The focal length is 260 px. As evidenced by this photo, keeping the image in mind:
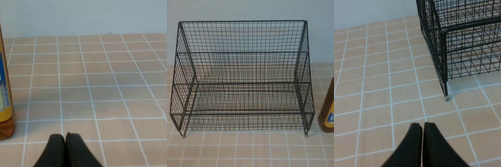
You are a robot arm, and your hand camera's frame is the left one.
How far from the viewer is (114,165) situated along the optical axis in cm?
29.6

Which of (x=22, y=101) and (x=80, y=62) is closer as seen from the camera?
(x=22, y=101)

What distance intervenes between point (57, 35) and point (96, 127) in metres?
0.302

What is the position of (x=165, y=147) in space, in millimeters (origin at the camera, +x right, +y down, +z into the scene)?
(98, 78, 327)

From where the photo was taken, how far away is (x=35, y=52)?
1.649 ft

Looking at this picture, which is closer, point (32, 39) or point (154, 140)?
point (154, 140)

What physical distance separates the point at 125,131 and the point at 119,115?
0.029m

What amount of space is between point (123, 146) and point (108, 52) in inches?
9.51

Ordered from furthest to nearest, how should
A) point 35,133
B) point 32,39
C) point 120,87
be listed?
point 32,39, point 120,87, point 35,133

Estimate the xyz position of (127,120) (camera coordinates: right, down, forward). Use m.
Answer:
(0.059, 0.050, 0.355)

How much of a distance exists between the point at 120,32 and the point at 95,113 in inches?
11.52

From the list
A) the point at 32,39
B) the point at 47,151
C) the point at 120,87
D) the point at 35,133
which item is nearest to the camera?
the point at 47,151

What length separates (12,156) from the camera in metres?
0.293

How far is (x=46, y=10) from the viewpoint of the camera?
54.1 cm

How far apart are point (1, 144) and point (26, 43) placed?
28.1 centimetres

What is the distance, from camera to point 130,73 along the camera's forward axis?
46.1cm

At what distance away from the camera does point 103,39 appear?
0.565 meters

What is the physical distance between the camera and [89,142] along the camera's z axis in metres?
0.320

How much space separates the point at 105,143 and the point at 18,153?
105mm

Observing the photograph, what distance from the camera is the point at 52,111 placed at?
359mm

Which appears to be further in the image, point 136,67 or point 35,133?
point 136,67

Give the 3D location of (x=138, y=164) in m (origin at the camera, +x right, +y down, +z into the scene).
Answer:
(0.061, 0.092, 0.302)

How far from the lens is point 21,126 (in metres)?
0.336
